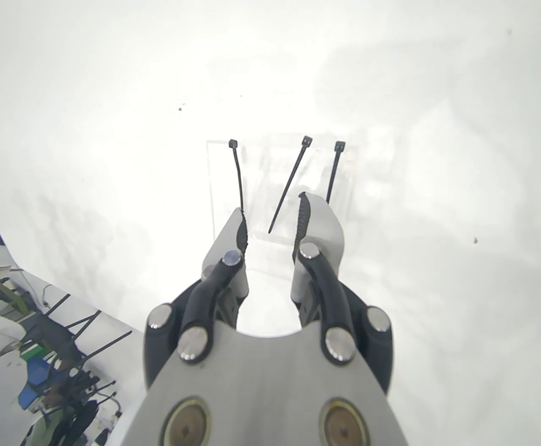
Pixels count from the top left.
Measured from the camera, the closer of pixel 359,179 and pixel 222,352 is pixel 222,352.
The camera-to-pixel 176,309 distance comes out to 69 millimetres.
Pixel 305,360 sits 62 millimetres from the camera.
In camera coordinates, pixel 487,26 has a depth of 93 millimetres.
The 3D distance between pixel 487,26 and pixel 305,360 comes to 173 millimetres.
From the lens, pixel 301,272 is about 73 millimetres away.
